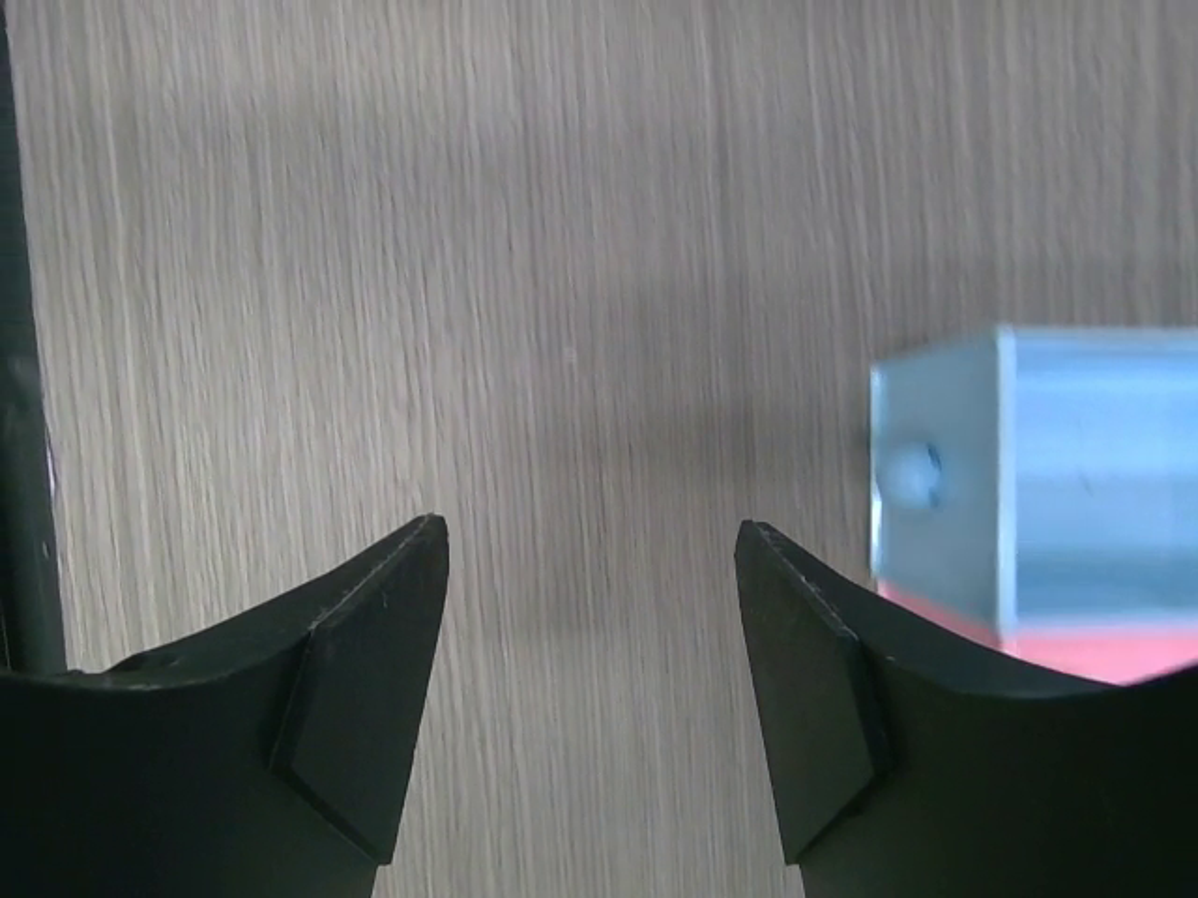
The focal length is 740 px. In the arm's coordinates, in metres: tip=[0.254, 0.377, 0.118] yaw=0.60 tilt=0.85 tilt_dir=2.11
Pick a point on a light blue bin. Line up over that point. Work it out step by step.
Light blue bin: at (1034, 453)
Spot straight below the gripper: (572, 494)
Error right in the image ≈ 0.158 m
Error up in the image ≈ 0.015 m
Image right, in the arm's axes = (cos(yaw), sin(yaw)) = (cos(0.60), sin(0.60)) = (0.825, 0.565)
Image up, in the arm's axes = (-sin(yaw), cos(yaw)) = (-0.565, 0.825)
Move = error right * image right + error up * image up = 0.158 * (0.825, 0.565) + 0.015 * (-0.565, 0.825) = (0.122, 0.102) m
Target = tip + move = (0.254, 0.377) + (0.122, 0.102) = (0.376, 0.479) m
Length of the move = sqrt(0.122^2 + 0.102^2) = 0.159 m
Lined up before moving (within 0.02 m)? 0.159 >= 0.02, so no
